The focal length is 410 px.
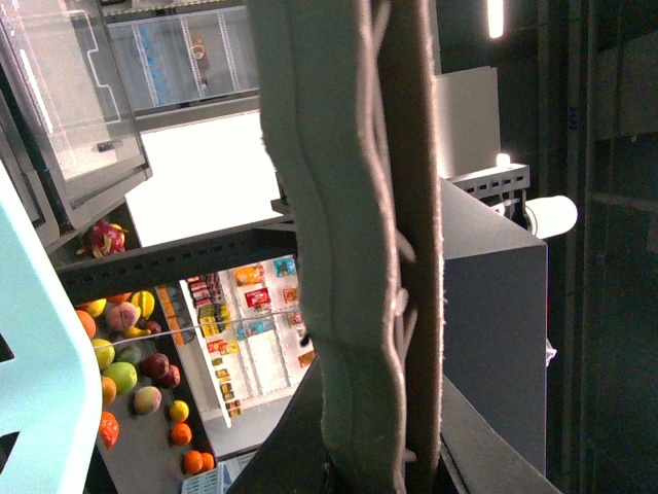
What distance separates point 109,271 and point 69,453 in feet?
1.60

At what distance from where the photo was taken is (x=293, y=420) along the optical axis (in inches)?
2.70

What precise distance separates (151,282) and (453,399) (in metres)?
0.64

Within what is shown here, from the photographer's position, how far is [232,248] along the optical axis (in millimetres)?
656

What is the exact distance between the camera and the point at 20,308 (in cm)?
20.9

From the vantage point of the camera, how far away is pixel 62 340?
21.8 centimetres

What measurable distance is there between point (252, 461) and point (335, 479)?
1.4 cm

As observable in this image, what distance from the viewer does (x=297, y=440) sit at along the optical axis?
6.5cm

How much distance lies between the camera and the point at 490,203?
2.489ft

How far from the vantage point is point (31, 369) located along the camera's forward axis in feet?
0.72

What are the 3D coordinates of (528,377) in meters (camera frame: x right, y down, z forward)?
(0.160, 0.101, 0.326)

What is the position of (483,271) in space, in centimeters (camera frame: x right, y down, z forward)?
(11.2, 1.4, 29.5)

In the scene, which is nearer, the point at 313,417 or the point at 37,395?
the point at 313,417

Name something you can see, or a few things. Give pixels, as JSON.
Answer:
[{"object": "basket handle", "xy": [359, 257]}]

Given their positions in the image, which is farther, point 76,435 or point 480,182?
point 480,182

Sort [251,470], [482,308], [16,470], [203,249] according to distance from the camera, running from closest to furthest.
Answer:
1. [251,470]
2. [16,470]
3. [482,308]
4. [203,249]

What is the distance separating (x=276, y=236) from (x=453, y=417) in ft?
1.90

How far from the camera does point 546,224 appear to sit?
785mm
